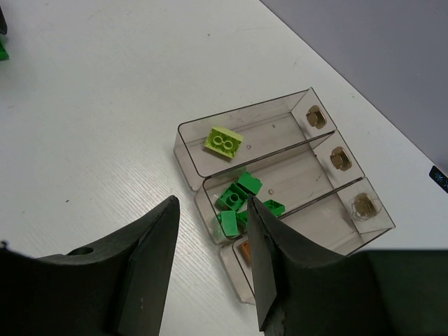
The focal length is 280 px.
Please estimate how far the yellow-green brick lies ahead of the gripper tips along its pointing axis. Use metres. Roughly is fine. Answer: 0.20 m
